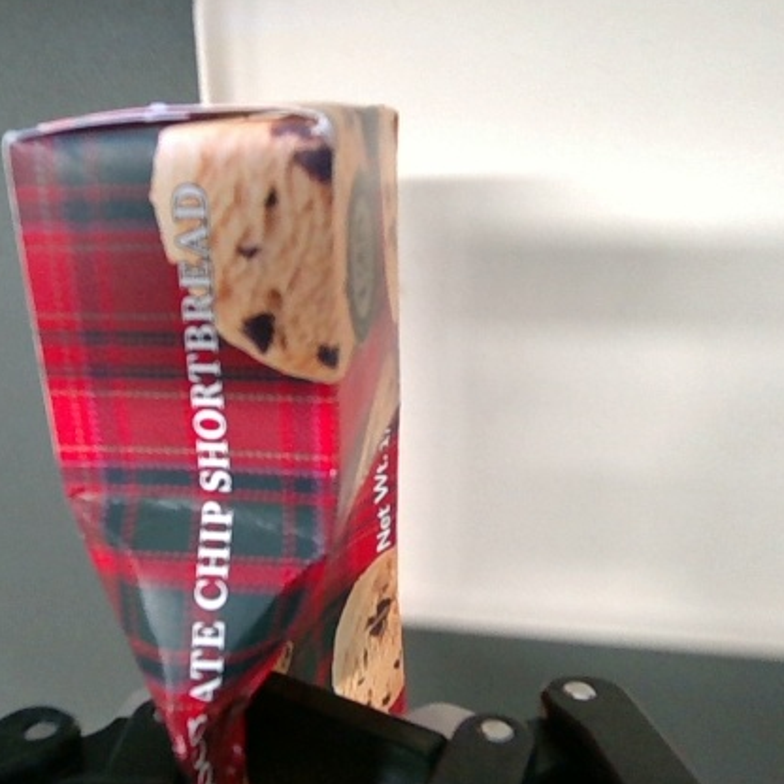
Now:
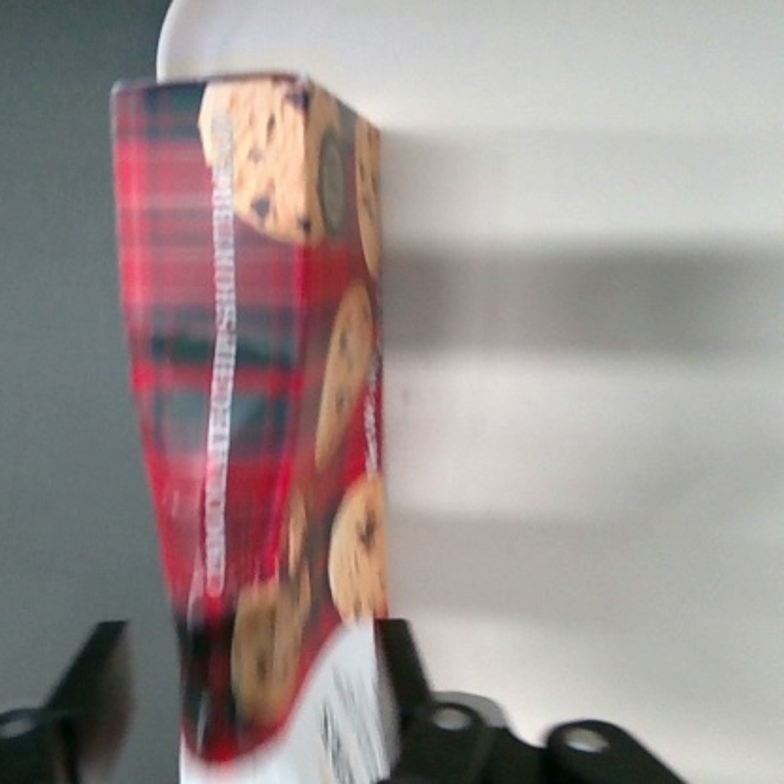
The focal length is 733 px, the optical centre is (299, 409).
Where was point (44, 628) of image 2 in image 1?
hidden
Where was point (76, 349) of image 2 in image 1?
hidden
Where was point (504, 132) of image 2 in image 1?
[440, 16]
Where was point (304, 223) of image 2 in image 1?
moved
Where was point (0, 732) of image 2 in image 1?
on the gripper
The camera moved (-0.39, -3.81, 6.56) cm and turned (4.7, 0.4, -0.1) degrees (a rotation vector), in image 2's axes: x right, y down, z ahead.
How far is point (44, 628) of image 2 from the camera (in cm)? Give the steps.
Same point in image 1: hidden, so can't triangulate
Depth ~ 22.0 cm
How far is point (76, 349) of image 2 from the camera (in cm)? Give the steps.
Same point in image 1: hidden, so can't triangulate
Depth ~ 19.5 cm
